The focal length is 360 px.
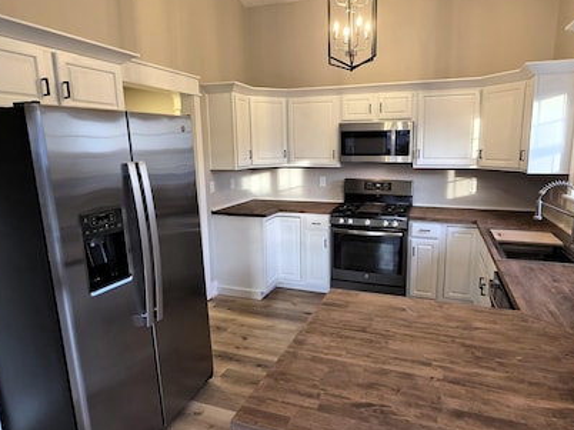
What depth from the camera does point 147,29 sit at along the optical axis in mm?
3079

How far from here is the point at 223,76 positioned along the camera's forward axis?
160 inches

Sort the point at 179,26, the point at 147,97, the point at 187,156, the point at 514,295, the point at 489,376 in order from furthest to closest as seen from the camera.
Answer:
the point at 147,97
the point at 179,26
the point at 187,156
the point at 514,295
the point at 489,376

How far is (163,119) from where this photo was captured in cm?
212

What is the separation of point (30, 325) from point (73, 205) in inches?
23.3

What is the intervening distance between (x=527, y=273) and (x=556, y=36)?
2.70 meters

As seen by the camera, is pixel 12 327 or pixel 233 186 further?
pixel 233 186

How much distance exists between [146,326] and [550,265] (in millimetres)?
2266

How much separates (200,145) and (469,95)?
8.75ft

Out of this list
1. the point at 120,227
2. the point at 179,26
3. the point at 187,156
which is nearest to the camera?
the point at 120,227

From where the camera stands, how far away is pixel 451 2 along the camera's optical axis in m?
3.53

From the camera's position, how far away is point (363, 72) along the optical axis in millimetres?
4049

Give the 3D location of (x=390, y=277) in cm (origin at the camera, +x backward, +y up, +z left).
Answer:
(-362, -63, -107)

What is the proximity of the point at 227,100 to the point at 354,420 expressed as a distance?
3.32 metres

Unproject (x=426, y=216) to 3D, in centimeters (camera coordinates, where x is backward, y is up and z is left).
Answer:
(-349, -1, -140)

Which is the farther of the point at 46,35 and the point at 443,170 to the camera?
the point at 443,170

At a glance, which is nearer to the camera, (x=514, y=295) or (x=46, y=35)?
(x=514, y=295)

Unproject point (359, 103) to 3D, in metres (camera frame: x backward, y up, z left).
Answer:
(-3.77, 1.19, -0.79)

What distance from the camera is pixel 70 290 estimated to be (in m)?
1.68

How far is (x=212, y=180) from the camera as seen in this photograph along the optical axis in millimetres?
3969

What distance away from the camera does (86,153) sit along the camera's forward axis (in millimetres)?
1706

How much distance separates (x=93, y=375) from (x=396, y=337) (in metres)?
1.40

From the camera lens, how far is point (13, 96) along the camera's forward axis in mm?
1888
